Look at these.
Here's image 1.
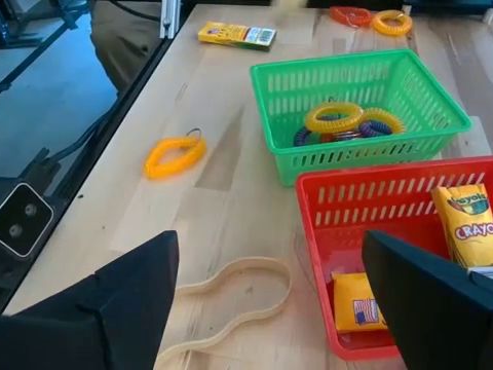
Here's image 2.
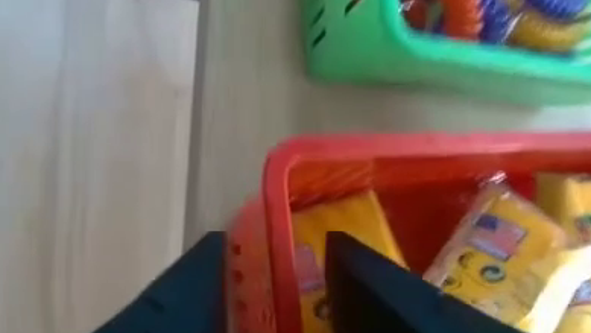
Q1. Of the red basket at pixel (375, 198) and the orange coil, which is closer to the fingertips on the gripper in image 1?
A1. red basket

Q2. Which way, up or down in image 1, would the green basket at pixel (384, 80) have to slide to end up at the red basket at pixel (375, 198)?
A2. down

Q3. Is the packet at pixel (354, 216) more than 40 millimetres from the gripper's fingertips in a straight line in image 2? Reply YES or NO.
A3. NO

